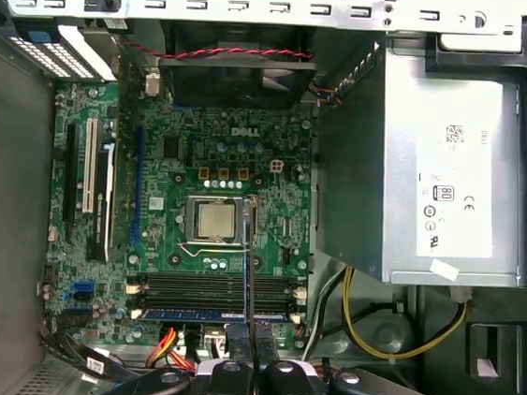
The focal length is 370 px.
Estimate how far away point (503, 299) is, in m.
0.23
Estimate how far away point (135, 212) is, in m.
0.33
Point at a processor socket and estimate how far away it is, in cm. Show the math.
Pixel: (213, 216)
Opposite edges: (187, 219), (242, 221)
Apparent span = √((242 − 187)² + (221 − 219)²) = 55 px
Real span ≈ 5.1 cm
Distance from the camera = focal length × real span ÷ apparent span = 370 × 5.1 ÷ 55 = 34.3 cm
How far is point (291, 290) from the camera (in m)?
0.34
